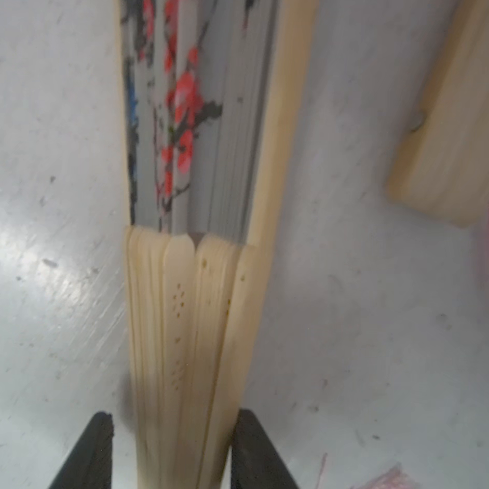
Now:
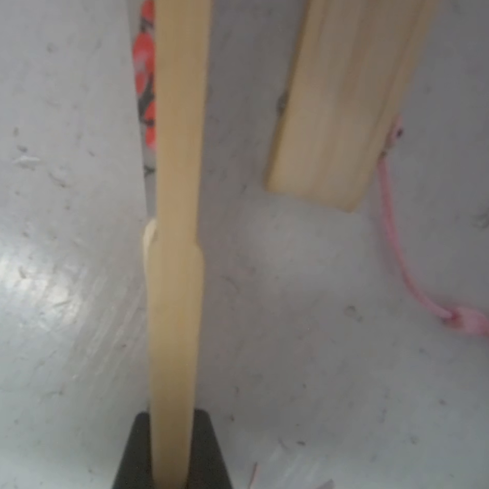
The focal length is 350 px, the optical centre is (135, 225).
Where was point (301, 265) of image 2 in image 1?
[403, 272]
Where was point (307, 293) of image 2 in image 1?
[404, 298]
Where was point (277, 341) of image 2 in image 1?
[370, 341]
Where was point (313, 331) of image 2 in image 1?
[404, 334]
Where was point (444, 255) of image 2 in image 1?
out of view
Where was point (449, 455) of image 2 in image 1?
out of view
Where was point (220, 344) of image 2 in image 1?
[316, 338]
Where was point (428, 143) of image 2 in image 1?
out of view
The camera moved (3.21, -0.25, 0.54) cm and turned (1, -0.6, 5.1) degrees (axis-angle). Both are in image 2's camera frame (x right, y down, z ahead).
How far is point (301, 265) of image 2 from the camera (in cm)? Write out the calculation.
In image 1: (403, 272)
Lens distortion: small
Without the rotation = (403, 272) rotated by (-1, 0.6, -5.1) degrees = (413, 254)
Shift in x = 413 - 301 = 112 px
Pixels from centre = 413 - 135 = 278 px
Depth = (focal length * move right - pixels from centre * move ahead) / shift = (350 * 3.21 - 278 * 0.54) / 112 = (1123.5 - 150.12) / 112 = 973.38 / 112 = 8.7 cm
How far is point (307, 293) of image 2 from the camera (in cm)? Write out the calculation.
In image 1: (404, 298)
Lens distortion: small, but non-square pixels can throw off triangulation
Estimated depth ~ 8.8 cm
